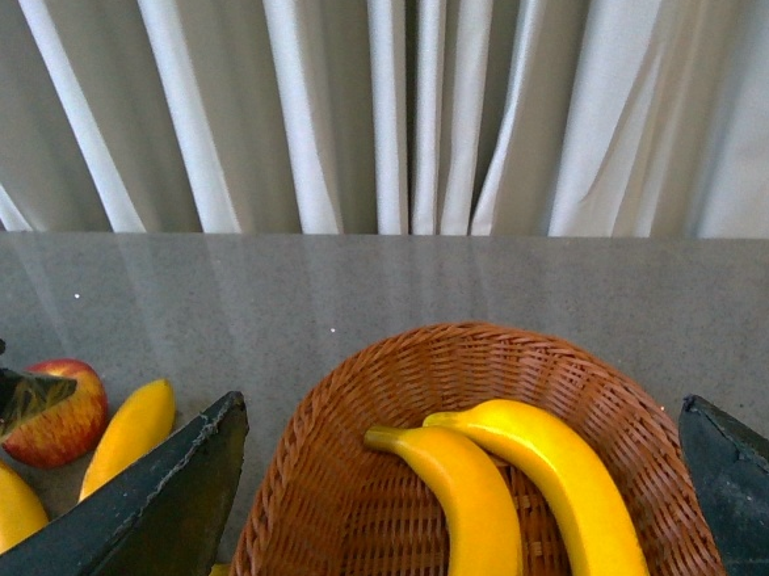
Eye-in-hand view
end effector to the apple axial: 0.188 m
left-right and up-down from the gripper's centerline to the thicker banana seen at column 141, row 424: Left: 0.203 m, down: 0.192 m
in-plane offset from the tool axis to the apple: Left: 0.254 m, down: 0.195 m
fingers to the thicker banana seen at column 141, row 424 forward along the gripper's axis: 0.191 m
